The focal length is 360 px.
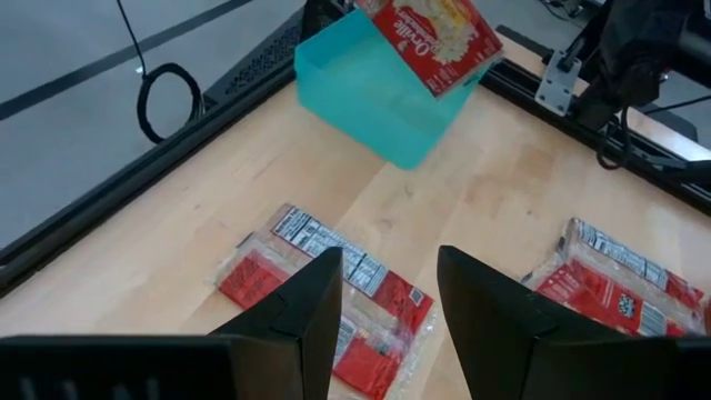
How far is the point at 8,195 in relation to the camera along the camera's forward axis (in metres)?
1.117

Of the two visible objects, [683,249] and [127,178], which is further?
[683,249]

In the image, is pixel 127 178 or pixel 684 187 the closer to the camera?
pixel 127 178

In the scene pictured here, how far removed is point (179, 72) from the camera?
1238 mm

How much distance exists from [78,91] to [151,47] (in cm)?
39.1

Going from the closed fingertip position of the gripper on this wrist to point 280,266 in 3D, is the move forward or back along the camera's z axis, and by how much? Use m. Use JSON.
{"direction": "forward", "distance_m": 0.206}

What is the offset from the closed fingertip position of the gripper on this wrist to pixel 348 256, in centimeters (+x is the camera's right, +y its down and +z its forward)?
(-2.0, 2.9, 22.0)

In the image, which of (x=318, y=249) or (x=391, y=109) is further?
(x=391, y=109)

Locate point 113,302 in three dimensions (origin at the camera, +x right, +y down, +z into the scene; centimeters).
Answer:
(-18.7, 7.6, 27.2)

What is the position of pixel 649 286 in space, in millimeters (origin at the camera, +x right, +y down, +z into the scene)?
(324, 92, 397)

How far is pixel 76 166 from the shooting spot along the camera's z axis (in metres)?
1.223

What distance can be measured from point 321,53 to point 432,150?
0.193m

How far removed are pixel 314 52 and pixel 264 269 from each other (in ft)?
0.947

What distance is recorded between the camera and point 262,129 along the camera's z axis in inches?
15.80

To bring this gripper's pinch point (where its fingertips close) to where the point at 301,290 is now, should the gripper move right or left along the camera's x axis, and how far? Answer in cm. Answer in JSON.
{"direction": "left", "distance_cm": 2.2}

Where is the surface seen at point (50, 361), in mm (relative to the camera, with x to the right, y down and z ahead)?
(-30, 15, 35)

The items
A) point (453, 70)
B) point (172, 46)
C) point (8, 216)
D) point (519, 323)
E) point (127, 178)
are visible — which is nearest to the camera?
point (519, 323)

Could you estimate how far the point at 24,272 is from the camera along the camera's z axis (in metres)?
0.265

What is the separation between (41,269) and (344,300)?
23.6 cm

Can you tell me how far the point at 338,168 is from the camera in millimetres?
398

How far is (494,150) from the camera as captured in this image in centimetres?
47.8

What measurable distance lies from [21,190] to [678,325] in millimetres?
1612

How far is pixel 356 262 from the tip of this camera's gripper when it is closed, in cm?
22.1

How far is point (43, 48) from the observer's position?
147.0 centimetres

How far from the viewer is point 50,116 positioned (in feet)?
4.282

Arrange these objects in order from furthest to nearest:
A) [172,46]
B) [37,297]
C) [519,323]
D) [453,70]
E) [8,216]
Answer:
[172,46]
[8,216]
[453,70]
[37,297]
[519,323]

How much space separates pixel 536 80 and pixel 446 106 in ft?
0.594
